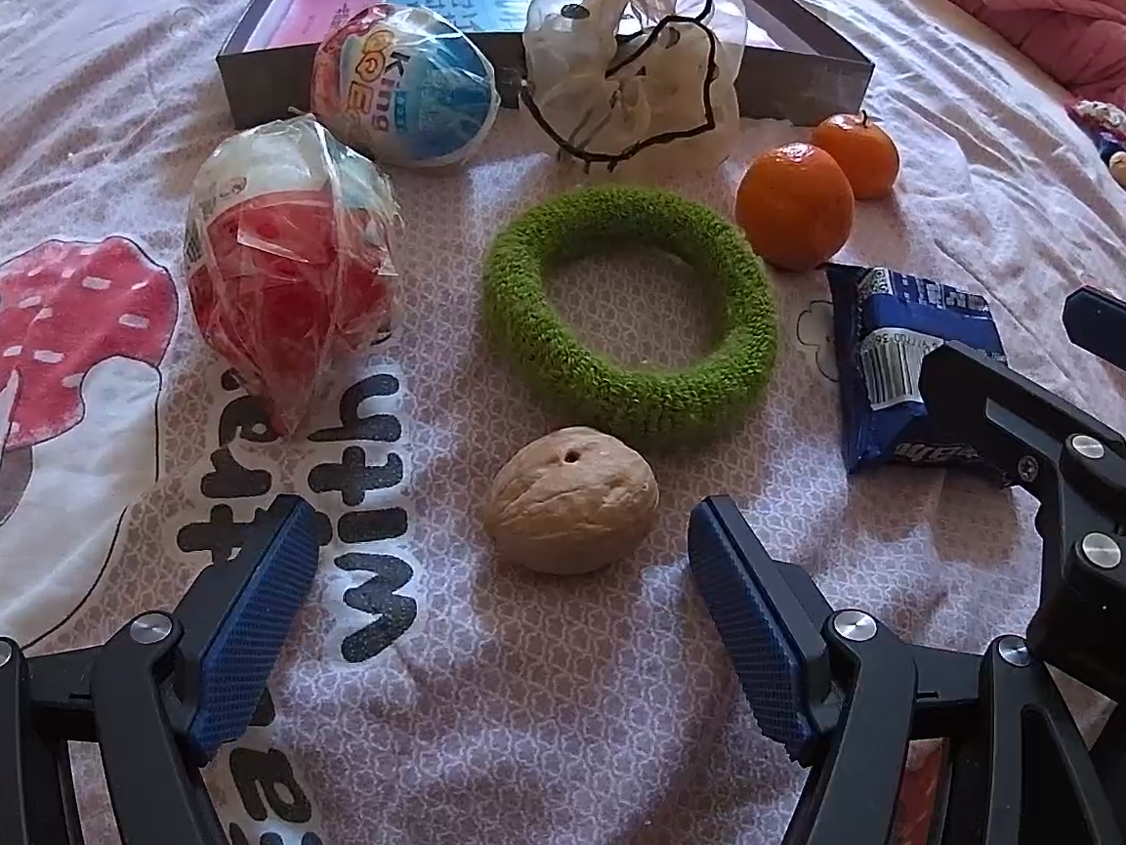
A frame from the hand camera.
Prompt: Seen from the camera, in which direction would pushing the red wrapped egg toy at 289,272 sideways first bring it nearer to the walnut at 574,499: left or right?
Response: Right.

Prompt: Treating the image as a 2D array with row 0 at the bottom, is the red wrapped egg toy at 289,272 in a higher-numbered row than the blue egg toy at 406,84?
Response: No.

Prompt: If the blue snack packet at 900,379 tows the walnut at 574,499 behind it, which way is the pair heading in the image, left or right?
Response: Right.

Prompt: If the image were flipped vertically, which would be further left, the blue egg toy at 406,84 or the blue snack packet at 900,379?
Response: The blue egg toy.

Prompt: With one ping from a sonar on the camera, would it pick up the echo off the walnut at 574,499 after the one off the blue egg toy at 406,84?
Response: No.

